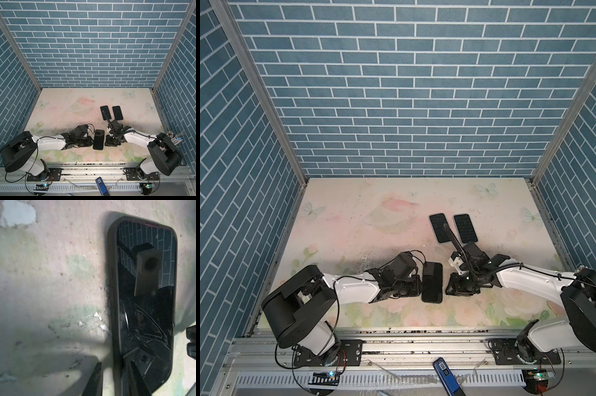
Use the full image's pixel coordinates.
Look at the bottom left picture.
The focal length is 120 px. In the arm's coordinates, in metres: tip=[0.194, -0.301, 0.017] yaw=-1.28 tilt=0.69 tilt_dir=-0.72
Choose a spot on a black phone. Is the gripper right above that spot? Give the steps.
Black phone: pixel (145, 289)
Spot straight below the gripper: (107, 362)
Error right in the picture ≈ 0.027 m
Error up in the picture ≈ 0.055 m
Picture right, in the arm's axes = (cos(yaw), sin(yaw)) = (cos(-1.28), sin(-1.28)) = (0.287, -0.958)
Picture up, in the arm's axes = (-sin(yaw), cos(yaw)) = (0.958, 0.287)
Move = error right × picture right + error up × picture up = 0.027 × (0.287, -0.958) + 0.055 × (0.958, 0.287) = (0.060, -0.010) m
Target = tip + move = (0.194, -0.301) + (0.060, -0.010) = (0.254, -0.311) m
Distance to move = √(0.060² + (-0.010)²) = 0.061 m
Lined up (within 0.02 m)? 0.061 ≥ 0.02, so no
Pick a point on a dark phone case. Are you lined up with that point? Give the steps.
Dark phone case: pixel (112, 309)
Spot straight below the gripper: (107, 362)
Error right in the picture ≈ 0.002 m
Error up in the picture ≈ 0.041 m
Picture right, in the arm's axes = (cos(yaw), sin(yaw)) = (cos(-1.28), sin(-1.28)) = (0.287, -0.958)
Picture up, in the arm's axes = (-sin(yaw), cos(yaw)) = (0.958, 0.287)
Move = error right × picture right + error up × picture up = 0.002 × (0.287, -0.958) + 0.041 × (0.958, 0.287) = (0.040, 0.010) m
Target = tip + move = (0.194, -0.301) + (0.040, 0.010) = (0.234, -0.291) m
Distance to move = √(0.040² + 0.010²) = 0.041 m
Lined up (within 0.02 m)? 0.041 ≥ 0.02, so no
